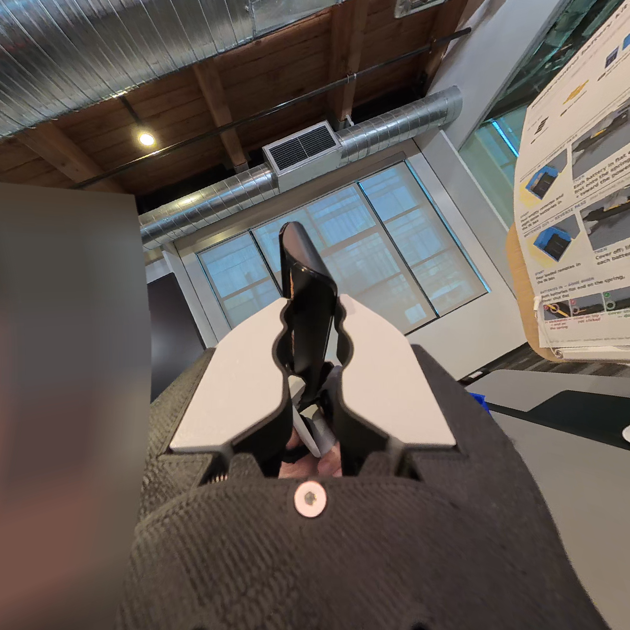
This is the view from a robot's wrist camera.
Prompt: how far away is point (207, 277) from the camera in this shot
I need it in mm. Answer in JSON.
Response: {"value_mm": 3202}

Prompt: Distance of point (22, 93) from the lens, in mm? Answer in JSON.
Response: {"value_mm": 1240}

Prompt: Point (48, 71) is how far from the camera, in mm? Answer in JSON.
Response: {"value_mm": 1211}

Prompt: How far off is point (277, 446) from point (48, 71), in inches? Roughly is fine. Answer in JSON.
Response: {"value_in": 80}

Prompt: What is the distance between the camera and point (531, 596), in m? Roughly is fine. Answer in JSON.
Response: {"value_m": 0.04}

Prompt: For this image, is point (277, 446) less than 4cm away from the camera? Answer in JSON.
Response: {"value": false}

